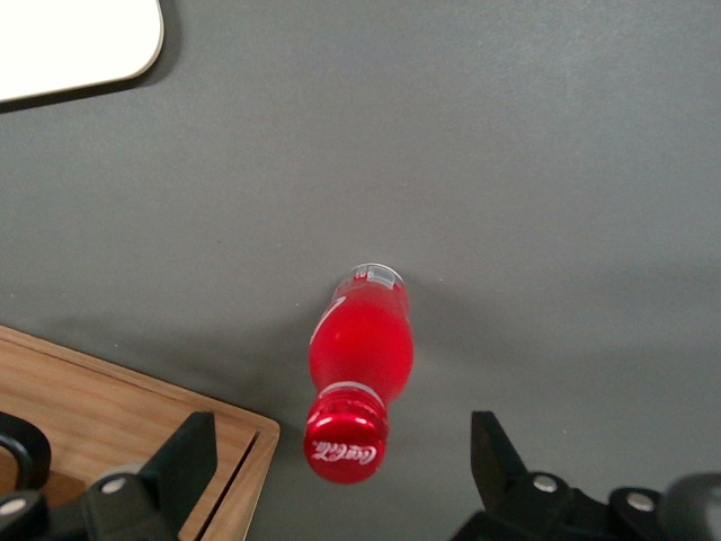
Which is nearer to us in this shot, the cap at pixel <346, 446> or the tray at pixel <69, 46>? Tell me briefly.
The cap is closer to the camera.

Which is nearer to us in this shot, the surface at <238, 263> or the surface at <52, 511>? Tell me briefly.
The surface at <52, 511> is closer to the camera.

Which is nearer to us in this shot, the surface at <26, 427> or the surface at <539, 238>? Tell me briefly.
The surface at <26, 427> is closer to the camera.

distance camera the surface at <297, 185>
(in mm) A rough figure will do. Tell me briefly.
I'd estimate 306 millimeters.

Between the cap at pixel <346, 446> and the tray at pixel <69, 46>, how far is it in mm? A rough figure will do. Tell me briefly.
Around 318 millimeters, point to point.

The surface at <185, 372> is how far from the camera in mm? A rough figure will do. Tell me briefly.
Close to 340 millimeters.

Along the viewing direction, how far away is the surface at <122, 282> in mm? A rough figure will do. Tell me briefly.
I'd estimate 326 millimeters.

need distance the surface at <26, 427> to the surface at <539, 238>
(in mm) A rough figure will do. Tell me briefly.
Around 319 millimeters, point to point.

